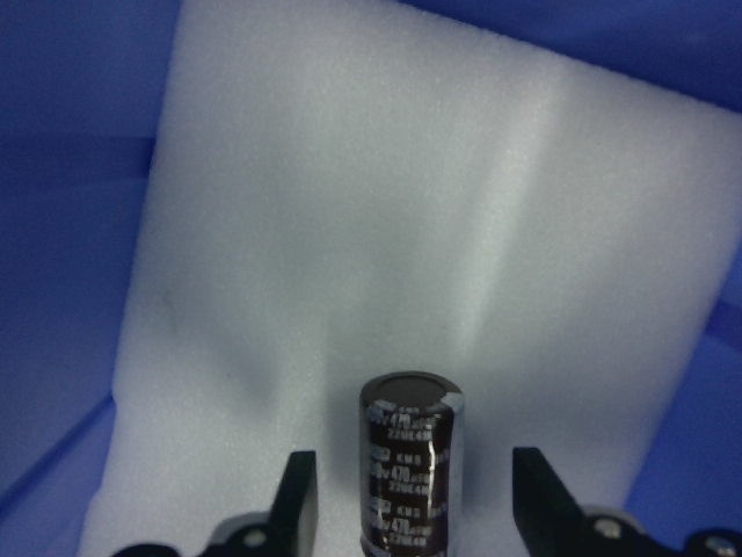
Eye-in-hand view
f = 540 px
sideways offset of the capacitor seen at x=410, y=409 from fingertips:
0.001 m left
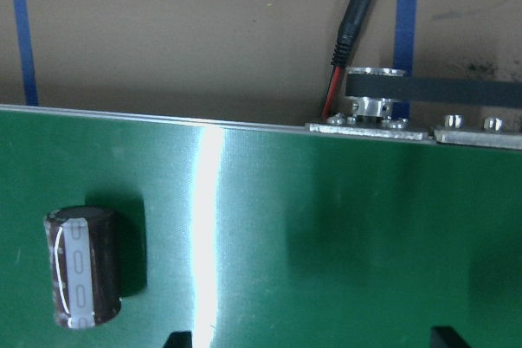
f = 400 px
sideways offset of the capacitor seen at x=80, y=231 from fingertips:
0.102 m left
